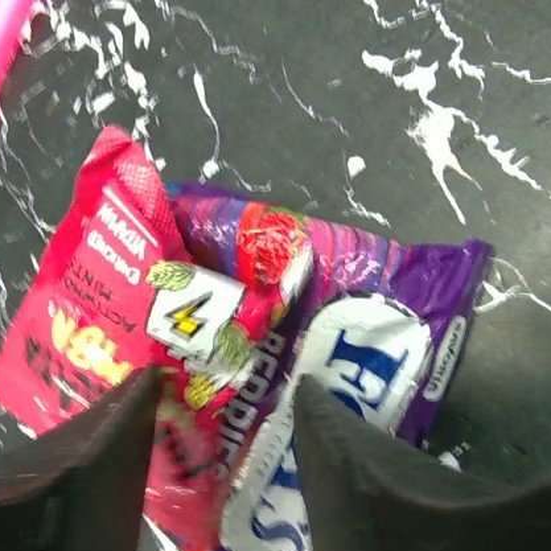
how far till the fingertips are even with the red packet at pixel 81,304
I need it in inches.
Roughly 0.7 inches.
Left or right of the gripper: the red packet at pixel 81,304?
Left!
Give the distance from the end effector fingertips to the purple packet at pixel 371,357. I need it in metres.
Close to 0.044 metres.
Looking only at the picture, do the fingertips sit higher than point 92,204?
No.
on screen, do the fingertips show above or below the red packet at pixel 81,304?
In the photo, the fingertips are below the red packet at pixel 81,304.
